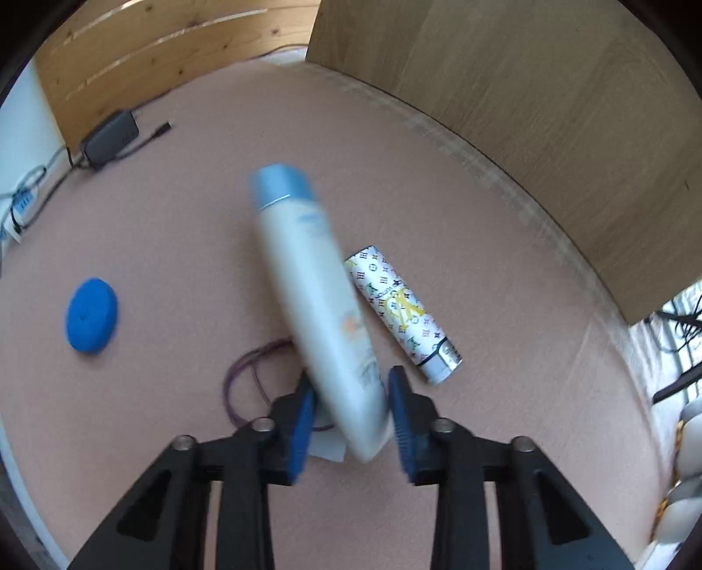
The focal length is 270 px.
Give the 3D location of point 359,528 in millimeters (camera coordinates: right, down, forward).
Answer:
(4, 114, 102)

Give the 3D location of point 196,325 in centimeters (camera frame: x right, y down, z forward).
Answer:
(-8.5, 1.2, 13.0)

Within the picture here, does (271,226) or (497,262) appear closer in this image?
(271,226)

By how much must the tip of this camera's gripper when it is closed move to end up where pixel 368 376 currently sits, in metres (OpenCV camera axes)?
(0.005, -0.008, -0.026)

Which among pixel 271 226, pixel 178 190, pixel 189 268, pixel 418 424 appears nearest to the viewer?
pixel 418 424

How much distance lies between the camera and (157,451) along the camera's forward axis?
10.1 centimetres

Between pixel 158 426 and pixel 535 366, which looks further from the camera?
pixel 535 366

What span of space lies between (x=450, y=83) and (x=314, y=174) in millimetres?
186

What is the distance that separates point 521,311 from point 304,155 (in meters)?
0.196

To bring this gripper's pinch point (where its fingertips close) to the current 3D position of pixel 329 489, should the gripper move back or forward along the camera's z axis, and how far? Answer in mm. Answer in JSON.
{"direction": "back", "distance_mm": 20}

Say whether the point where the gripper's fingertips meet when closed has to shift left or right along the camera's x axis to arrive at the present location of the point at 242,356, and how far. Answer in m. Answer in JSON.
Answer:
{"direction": "left", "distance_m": 0.057}

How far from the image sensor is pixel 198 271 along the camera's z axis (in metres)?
0.142

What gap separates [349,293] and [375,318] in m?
0.037

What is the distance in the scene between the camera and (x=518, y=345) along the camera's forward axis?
0.150m

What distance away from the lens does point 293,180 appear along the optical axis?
116mm

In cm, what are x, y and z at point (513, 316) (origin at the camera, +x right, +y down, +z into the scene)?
(10.7, 0.9, 15.7)

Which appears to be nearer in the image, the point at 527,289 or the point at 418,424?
the point at 418,424

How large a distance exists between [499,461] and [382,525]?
0.083 m

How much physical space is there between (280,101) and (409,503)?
34.9 centimetres

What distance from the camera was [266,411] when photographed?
0.120 m

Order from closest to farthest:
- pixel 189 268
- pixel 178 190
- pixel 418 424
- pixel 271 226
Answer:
pixel 418 424, pixel 271 226, pixel 189 268, pixel 178 190

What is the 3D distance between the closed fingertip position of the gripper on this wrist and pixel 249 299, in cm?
7.0

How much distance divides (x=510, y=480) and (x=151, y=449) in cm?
16.4

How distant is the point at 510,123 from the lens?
0.604ft

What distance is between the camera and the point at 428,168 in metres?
0.199

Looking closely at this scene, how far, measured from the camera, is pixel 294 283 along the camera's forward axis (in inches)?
3.98

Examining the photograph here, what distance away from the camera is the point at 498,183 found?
0.209m
